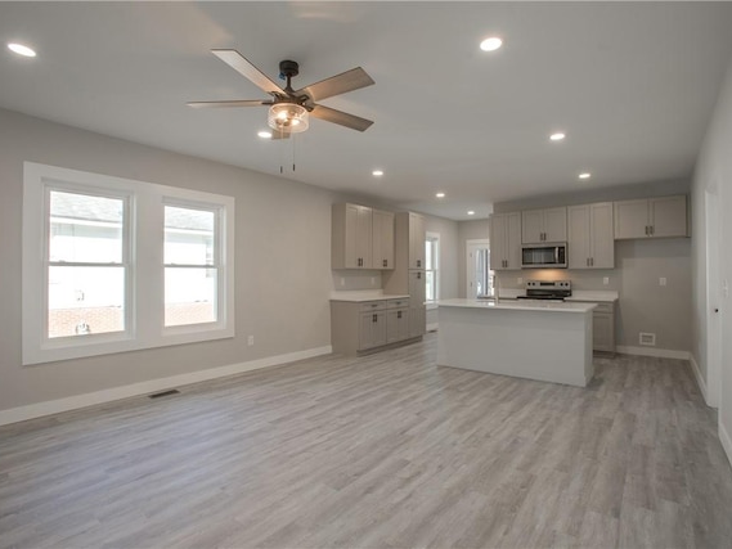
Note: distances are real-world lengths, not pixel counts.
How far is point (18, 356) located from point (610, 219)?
24.7ft

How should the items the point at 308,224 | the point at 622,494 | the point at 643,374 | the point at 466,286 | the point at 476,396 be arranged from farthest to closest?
the point at 466,286 > the point at 308,224 > the point at 643,374 > the point at 476,396 > the point at 622,494

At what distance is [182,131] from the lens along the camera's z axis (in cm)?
397

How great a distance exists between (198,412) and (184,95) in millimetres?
2758

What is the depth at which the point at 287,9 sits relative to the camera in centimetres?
215

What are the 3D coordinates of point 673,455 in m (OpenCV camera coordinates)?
(2.15, 1.27, 2.70)

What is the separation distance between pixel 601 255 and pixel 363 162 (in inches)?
163

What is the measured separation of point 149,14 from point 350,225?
4.41m

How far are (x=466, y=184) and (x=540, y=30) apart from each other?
3870 millimetres

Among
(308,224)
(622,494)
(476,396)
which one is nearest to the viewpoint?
(622,494)

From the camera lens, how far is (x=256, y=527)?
203cm

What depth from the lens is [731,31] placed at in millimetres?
2247

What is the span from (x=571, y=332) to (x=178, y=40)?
4490mm

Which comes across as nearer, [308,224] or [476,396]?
[476,396]

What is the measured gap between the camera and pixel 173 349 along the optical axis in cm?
461

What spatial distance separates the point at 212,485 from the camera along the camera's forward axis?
8.02 ft

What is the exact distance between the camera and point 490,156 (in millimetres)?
4678

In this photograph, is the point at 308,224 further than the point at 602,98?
Yes

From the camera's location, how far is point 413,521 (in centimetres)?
205

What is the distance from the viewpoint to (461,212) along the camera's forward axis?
8.79m

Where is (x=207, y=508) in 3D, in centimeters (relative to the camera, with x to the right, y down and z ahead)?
(-87, 129, 220)

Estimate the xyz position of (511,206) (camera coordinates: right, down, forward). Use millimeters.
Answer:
(2738, -1280, 7354)
